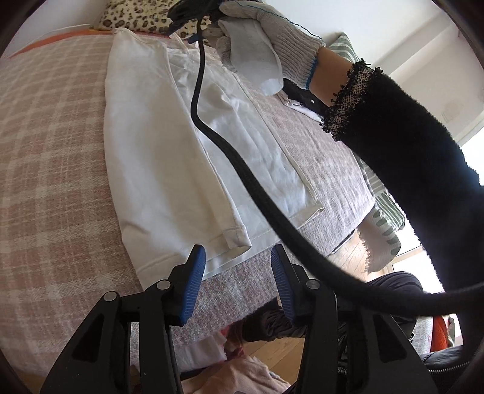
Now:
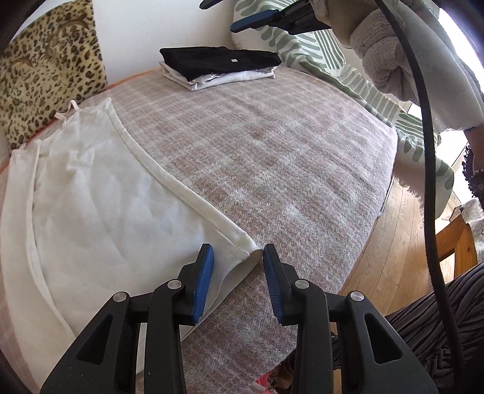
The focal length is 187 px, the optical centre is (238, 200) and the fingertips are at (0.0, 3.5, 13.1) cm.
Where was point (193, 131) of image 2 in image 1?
[292, 137]
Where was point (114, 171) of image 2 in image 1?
[258, 129]
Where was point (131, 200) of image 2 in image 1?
[274, 155]
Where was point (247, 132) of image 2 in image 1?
[314, 155]
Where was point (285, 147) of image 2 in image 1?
[327, 174]
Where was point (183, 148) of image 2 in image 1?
[289, 143]
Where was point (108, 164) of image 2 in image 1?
[252, 121]
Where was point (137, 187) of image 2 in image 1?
[276, 150]
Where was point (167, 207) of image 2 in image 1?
[291, 170]
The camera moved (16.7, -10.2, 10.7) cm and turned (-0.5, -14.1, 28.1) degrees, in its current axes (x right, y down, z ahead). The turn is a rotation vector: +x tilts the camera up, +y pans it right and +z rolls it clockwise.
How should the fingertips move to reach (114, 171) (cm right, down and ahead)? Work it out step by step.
In image 1: (258, 129)
Lens distortion: too large to triangulate
Depth by eye ≈ 15.9 cm
Right of the camera ≈ -12.8 cm
Down from the camera ≈ -3.0 cm
Offset = (right, down, depth) − fingertips = (-12.8, -3.0, 15.9) − (0.0, 3.5, 13.1) = (-12.8, -6.5, 2.8) cm
Between the fingers? no
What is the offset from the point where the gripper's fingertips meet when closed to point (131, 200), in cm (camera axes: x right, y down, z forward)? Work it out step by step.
In image 1: (274, 155)
Lens distortion: too large to triangulate
Depth by eye ≈ 14.2 cm
Right of the camera ≈ -9.3 cm
Down from the camera ≈ 0.0 cm
Offset = (right, down, depth) − fingertips = (-9.3, 0.0, 14.2) − (0.0, 3.5, 13.1) = (-9.3, -3.5, 1.1) cm
Between the fingers? no
